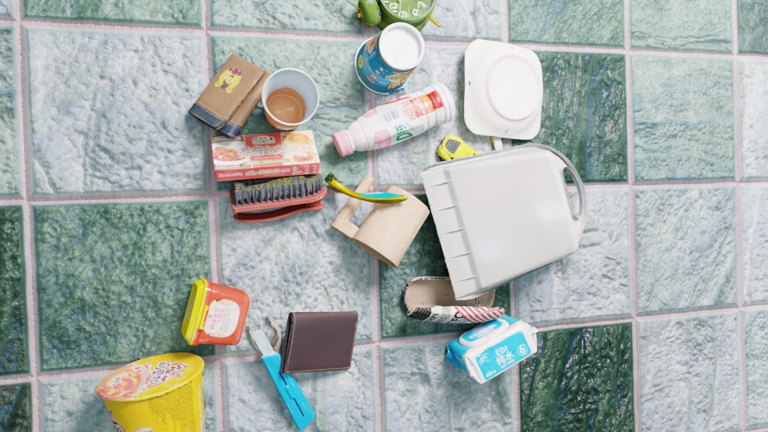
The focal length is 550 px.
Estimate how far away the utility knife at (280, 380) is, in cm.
83.8
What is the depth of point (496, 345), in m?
0.879
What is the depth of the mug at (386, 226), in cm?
87.1
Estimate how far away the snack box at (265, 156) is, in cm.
82.4
